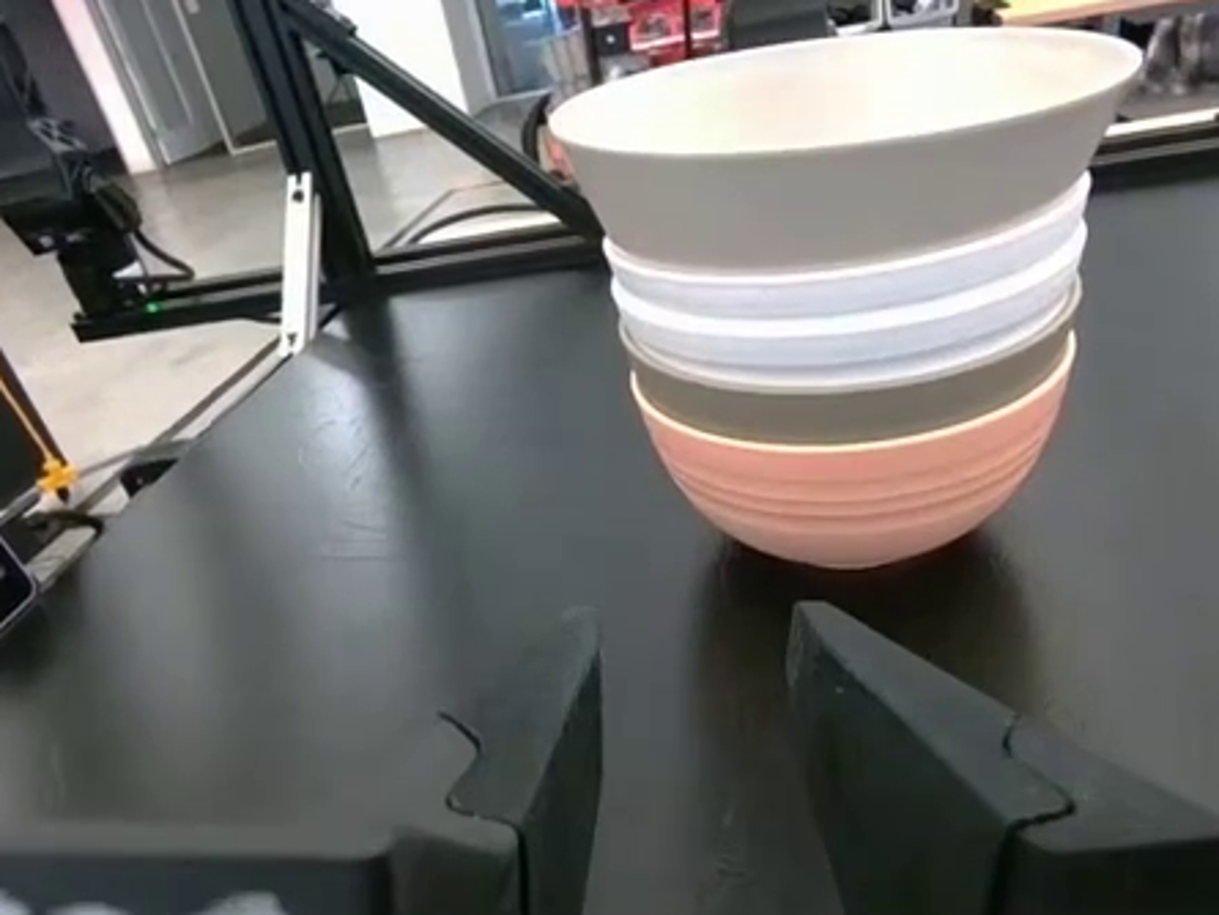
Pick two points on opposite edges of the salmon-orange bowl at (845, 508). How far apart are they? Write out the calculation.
Real size ≈ 11.6 cm
Edge pixels: (672, 479), (1046, 446)
Size in the image = √((1046 − 672)² + (479 − 446)²) = 375 px
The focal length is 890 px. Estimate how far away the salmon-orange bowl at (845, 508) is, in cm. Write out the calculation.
Depth = focal length × real size / size in the image = 890 × 11.6 / 375 = 27.5 cm
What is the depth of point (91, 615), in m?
0.403
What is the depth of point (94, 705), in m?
0.347
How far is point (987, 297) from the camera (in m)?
0.230
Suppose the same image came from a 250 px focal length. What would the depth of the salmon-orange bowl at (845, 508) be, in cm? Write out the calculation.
Depth = focal length × real size / size in the image = 250 × 11.6 / 375 = 7.7 cm
